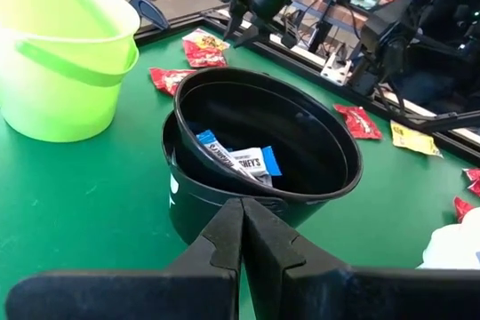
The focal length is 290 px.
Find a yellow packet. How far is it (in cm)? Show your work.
Location: (409, 139)
Edge pixels: (392, 132), (440, 152)
Apparent size = √((440 - 392)² + (152 - 132)²) = 52 px
Real size ≈ 9.1 cm
Depth = focal length × real size / apparent size = 290 × 9.1 / 52 = 50.8 cm
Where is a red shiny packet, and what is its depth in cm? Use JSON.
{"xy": [362, 127], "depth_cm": 49.0}
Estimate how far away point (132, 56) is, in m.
0.281
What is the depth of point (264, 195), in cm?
16.0
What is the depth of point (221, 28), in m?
0.625
